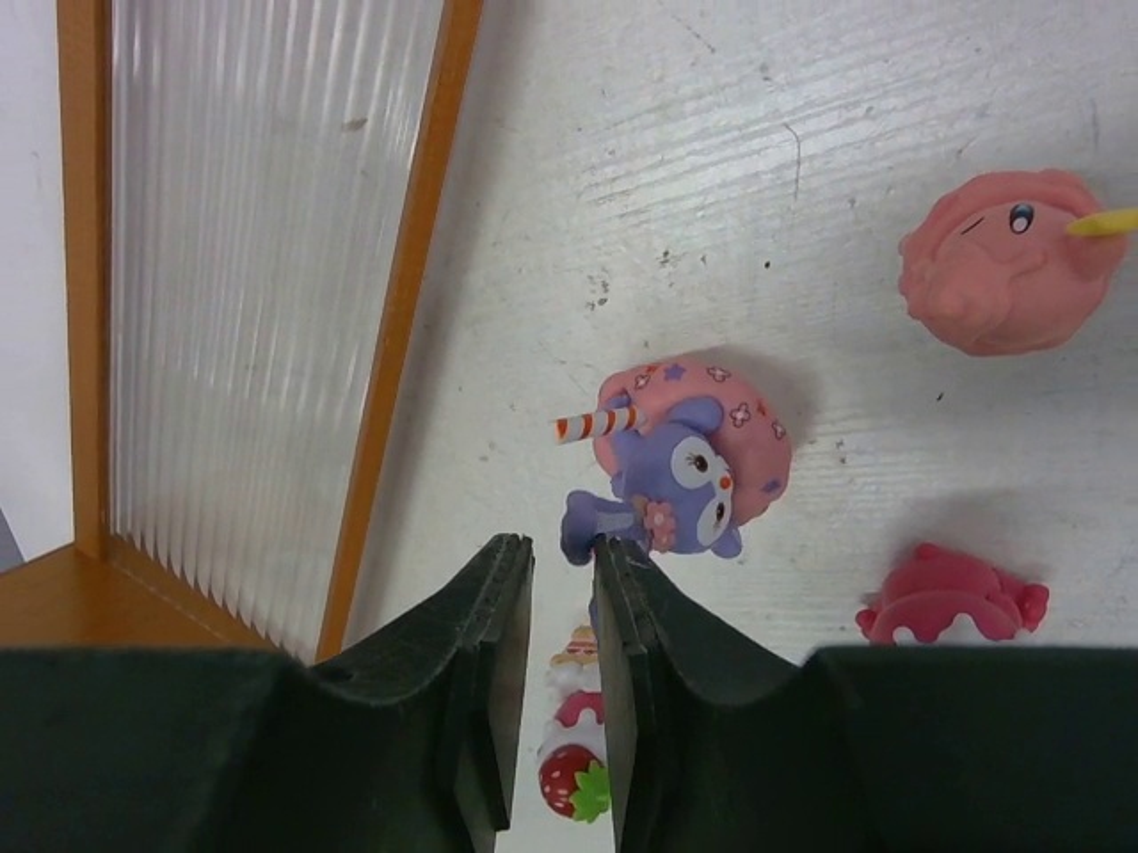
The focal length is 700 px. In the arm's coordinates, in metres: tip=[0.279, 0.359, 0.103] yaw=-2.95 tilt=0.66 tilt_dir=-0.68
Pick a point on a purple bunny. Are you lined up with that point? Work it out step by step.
Purple bunny: at (673, 487)
Where the gripper would land if lowered straight down: (624, 444)
Gap right in the picture ~ 0.016 m
Gap up in the picture ~ -0.004 m
Picture right, in the arm's axes = (cos(yaw), sin(yaw)) = (cos(-2.95), sin(-2.95)) = (-0.982, -0.190)
Picture up, in the arm's axes = (-sin(yaw), cos(yaw)) = (0.190, -0.982)
Move = gap right * picture right + gap up * picture up = 0.016 * (-0.982, -0.190) + (-0.004) * (0.190, -0.982) = (-0.016, 0.001) m
New position = tip + move = (0.279, 0.359) + (-0.016, 0.001) = (0.263, 0.360) m
Length of the move = sqrt((-0.016)**2 + 0.001**2) = 0.016 m
Lined up (within 0.02 m)? 0.016 < 0.02, so yes
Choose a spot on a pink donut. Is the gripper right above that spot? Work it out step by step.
Pink donut: at (753, 439)
Where the gripper would land if lowered straight down: (624, 444)
Gap right in the picture ~ 0.029 m
Gap up in the picture ~ -0.001 m
Picture right, in the arm's axes = (cos(yaw), sin(yaw)) = (cos(-2.95), sin(-2.95)) = (-0.982, -0.190)
Picture up, in the arm's axes = (-sin(yaw), cos(yaw)) = (0.190, -0.982)
Move = gap right * picture right + gap up * picture up = 0.029 * (-0.982, -0.190) + (-0.001) * (0.190, -0.982) = (-0.029, -0.005) m
New position = tip + move = (0.279, 0.359) + (-0.029, -0.005) = (0.250, 0.354) m
Length of the move = sqrt((-0.029)**2 + (-0.005)**2) = 0.029 m
Lined up (within 0.02 m)? 0.029 >= 0.02, so no
